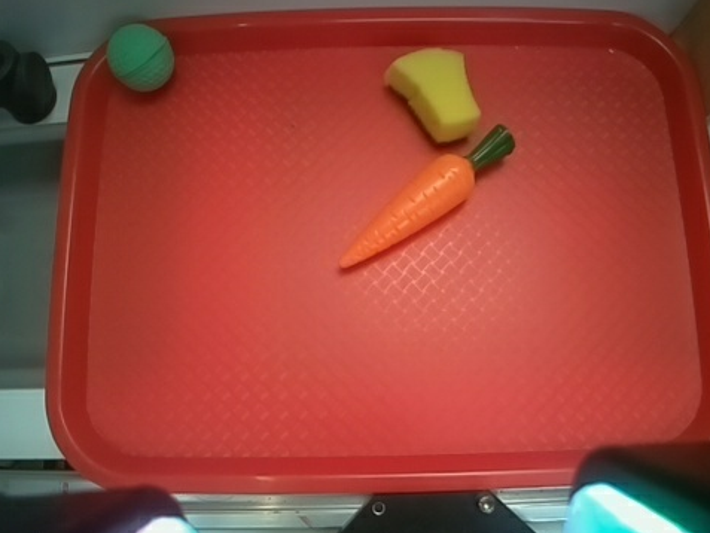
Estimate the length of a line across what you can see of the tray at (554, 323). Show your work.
True size: about 29.9 cm
Edges: (388, 11), (395, 490)
Apparent size = sqrt((395 - 388)^2 + (490 - 11)^2) = 479 px
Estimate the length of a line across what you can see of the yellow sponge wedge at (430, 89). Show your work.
True size: about 5.8 cm
Edges: (419, 52), (446, 141)
Apparent size = sqrt((446 - 419)^2 + (141 - 52)^2) = 93 px
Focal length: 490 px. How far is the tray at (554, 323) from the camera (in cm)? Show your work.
Depth = focal length * true size / apparent size = 490 * 29.9 / 479 = 30.6 cm
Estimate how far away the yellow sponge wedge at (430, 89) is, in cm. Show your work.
Depth = focal length * true size / apparent size = 490 * 5.8 / 93 = 30.6 cm
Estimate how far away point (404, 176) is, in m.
0.309
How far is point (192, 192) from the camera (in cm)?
30.4
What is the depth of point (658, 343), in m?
0.302
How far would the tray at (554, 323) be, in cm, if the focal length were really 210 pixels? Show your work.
Depth = focal length * true size / apparent size = 210 * 29.9 / 479 = 13.1 cm
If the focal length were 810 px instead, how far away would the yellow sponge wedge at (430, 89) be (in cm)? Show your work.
Depth = focal length * true size / apparent size = 810 * 5.8 / 93 = 50.5 cm
